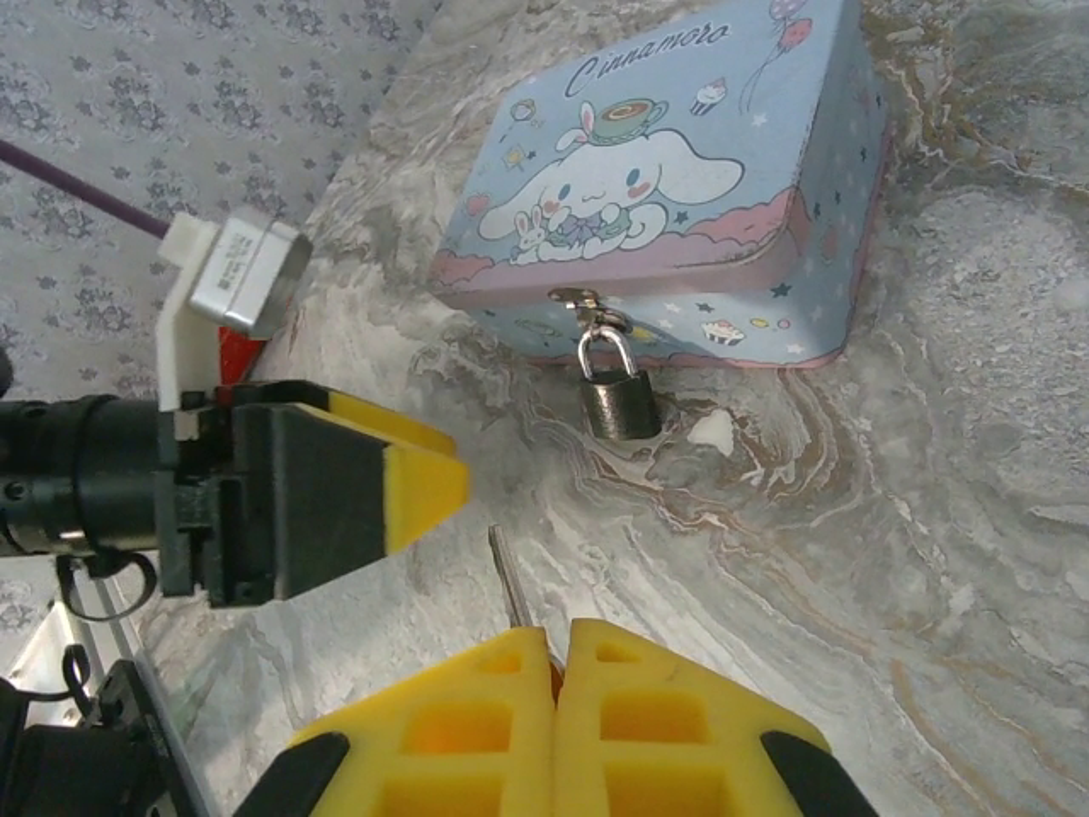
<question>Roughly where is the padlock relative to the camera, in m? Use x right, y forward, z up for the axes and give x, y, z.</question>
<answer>(0.029, 0.274, 0.004)</answer>
